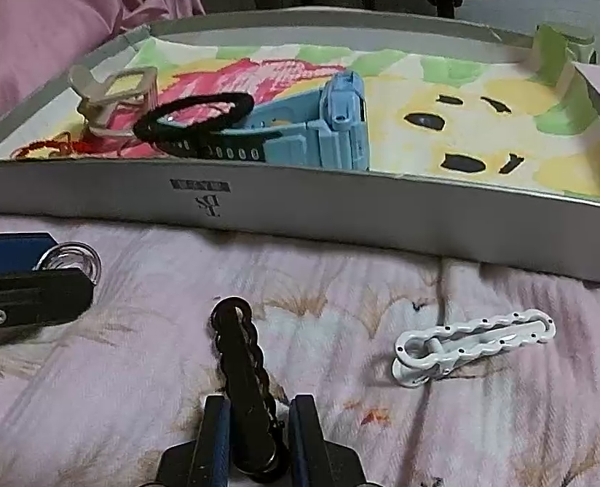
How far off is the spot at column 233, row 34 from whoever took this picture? 35.9 centimeters
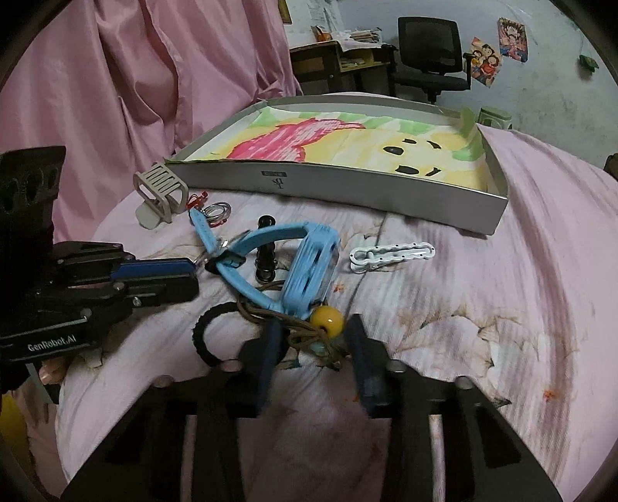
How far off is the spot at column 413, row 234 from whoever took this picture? 15.3 centimeters
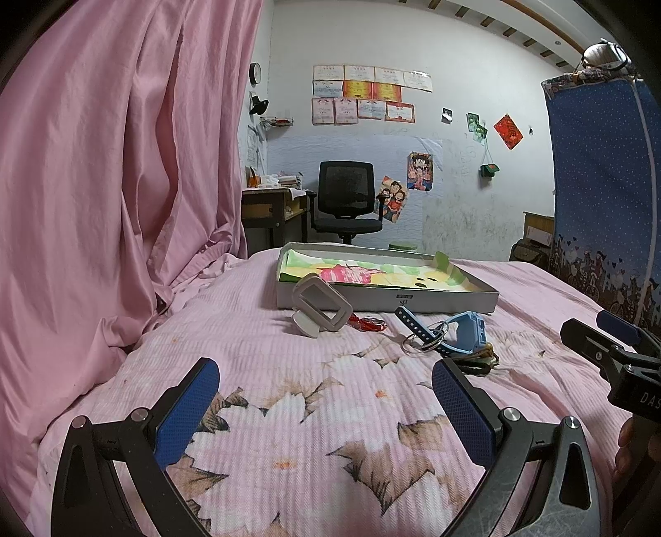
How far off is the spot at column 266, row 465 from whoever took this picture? 11.0 centimeters
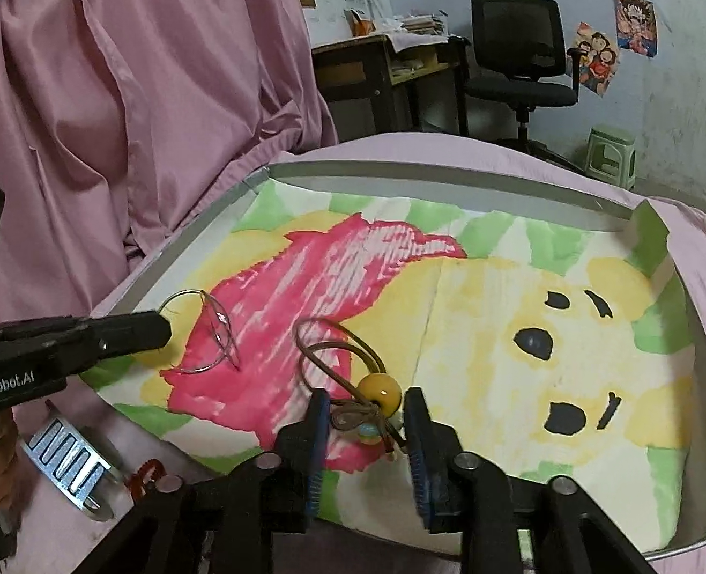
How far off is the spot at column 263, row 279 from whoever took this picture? 22.3 centimeters
